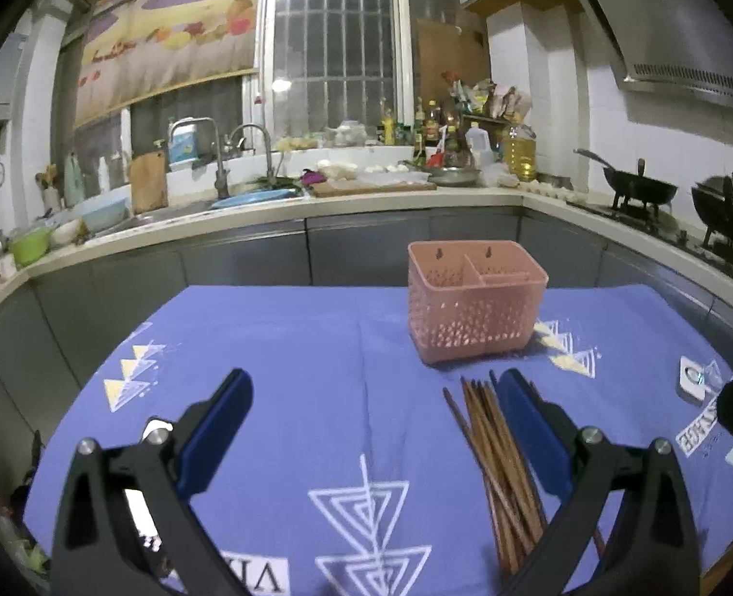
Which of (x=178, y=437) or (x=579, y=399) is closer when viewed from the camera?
(x=178, y=437)

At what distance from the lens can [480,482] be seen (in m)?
0.207

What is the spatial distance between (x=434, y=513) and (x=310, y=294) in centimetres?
40.6

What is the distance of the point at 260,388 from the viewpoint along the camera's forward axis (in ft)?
1.021

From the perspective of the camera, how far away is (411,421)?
272mm

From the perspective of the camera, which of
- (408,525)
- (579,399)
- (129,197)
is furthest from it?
(129,197)

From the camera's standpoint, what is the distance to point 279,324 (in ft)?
1.409

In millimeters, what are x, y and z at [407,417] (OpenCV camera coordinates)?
(40, 118, 277)

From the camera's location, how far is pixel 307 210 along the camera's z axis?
30.15 inches

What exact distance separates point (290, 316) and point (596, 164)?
1431 millimetres

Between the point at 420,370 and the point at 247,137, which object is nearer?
the point at 420,370

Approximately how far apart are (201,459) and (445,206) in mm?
912

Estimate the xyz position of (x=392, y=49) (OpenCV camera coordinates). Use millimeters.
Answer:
(129, -1312, 1167)

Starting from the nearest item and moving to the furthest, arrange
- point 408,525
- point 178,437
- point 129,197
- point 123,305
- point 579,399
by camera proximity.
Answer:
point 178,437 → point 408,525 → point 579,399 → point 123,305 → point 129,197

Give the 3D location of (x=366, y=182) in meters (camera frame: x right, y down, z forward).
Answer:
(-0.003, -0.392, 0.961)

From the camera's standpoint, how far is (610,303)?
446 mm

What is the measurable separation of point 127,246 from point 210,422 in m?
0.889

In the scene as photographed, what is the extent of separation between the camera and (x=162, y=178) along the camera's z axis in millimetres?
999

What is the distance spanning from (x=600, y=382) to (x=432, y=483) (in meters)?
0.255

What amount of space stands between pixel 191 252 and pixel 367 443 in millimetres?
727

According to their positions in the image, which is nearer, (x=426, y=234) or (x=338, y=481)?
(x=338, y=481)

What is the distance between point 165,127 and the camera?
0.999 m

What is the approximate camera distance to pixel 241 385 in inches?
3.87
